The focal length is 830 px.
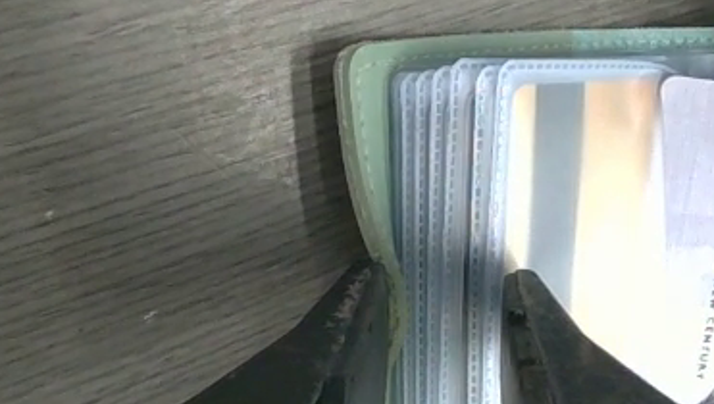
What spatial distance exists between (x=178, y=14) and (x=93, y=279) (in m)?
0.044

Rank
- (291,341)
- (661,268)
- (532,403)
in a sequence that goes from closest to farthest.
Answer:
(532,403) < (291,341) < (661,268)

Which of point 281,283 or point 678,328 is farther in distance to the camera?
point 678,328

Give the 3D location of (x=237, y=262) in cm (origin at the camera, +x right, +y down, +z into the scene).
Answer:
(-2.0, 1.0, 14.6)

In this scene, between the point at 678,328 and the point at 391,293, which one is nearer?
the point at 391,293

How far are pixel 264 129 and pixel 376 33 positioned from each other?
0.088ft

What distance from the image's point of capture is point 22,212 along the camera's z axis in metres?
0.129

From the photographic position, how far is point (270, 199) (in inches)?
5.78

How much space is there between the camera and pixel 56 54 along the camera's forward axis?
0.414 feet

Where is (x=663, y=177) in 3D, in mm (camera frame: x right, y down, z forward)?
(63, -5, 166)

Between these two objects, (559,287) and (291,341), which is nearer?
(291,341)

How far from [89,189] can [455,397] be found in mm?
74

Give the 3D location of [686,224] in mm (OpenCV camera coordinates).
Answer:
(70, 5, 169)

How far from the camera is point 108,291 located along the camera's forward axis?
0.451ft

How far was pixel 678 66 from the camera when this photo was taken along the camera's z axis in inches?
6.66

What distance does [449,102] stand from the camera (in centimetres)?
14.7

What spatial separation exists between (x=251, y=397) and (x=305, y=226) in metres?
0.065

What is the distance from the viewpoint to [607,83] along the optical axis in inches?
6.22

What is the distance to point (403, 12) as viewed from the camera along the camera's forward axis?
0.151 meters

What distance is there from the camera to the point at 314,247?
15.3cm

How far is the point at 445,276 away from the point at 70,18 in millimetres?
75

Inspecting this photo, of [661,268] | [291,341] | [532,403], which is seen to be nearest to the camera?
[532,403]
